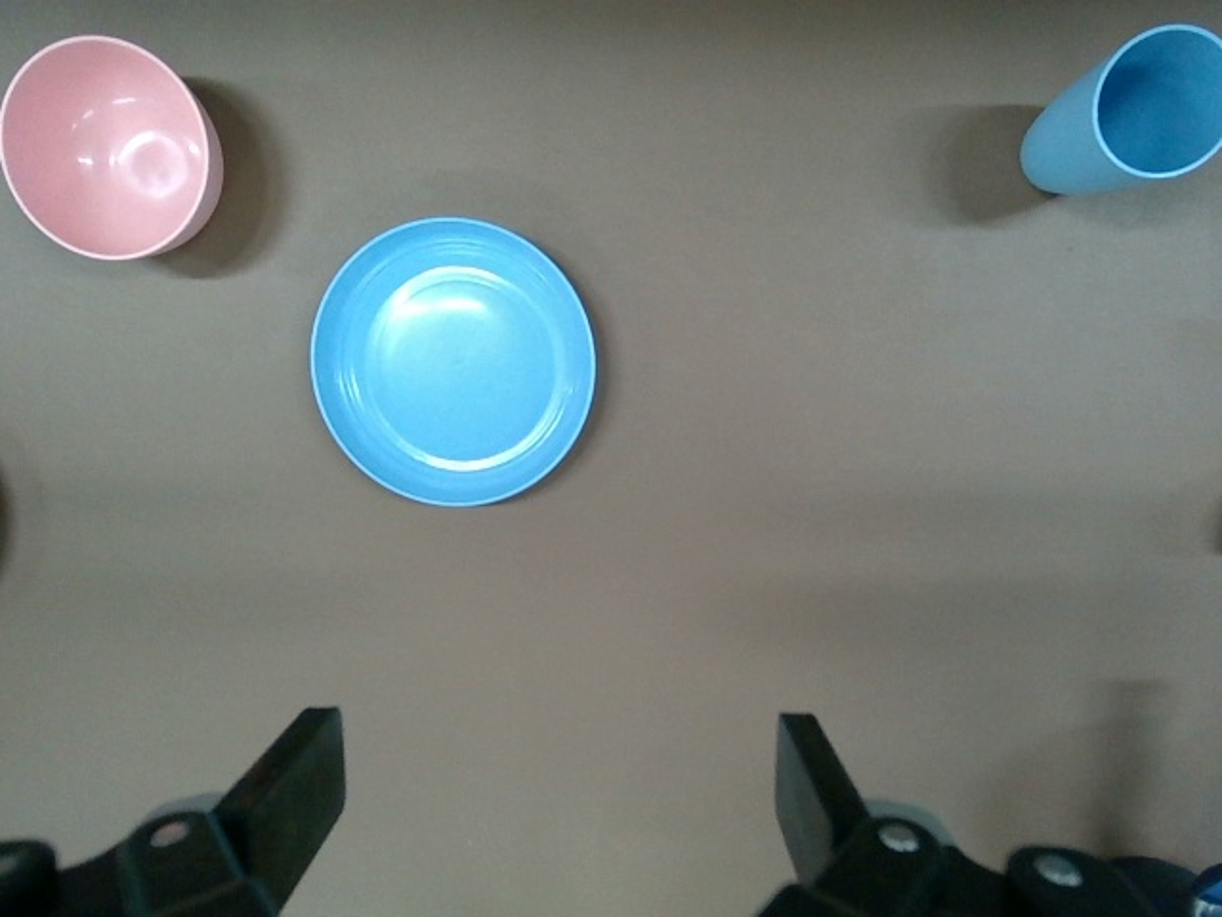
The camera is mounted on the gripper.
(1) What's the range from the camera to the blue plate (centimetres)?
Solution: About 53.1 centimeters.
(2) What is the depth value of the pink bowl (centimetres)?
Solution: About 50.3 centimeters.
(3) Would a ruler show the blue plate as wider than 30 centimeters? Reply YES or NO.
Solution: NO.
(4) Quick one: depth of the blue cup (centimetres)?
Solution: About 46.7 centimeters.
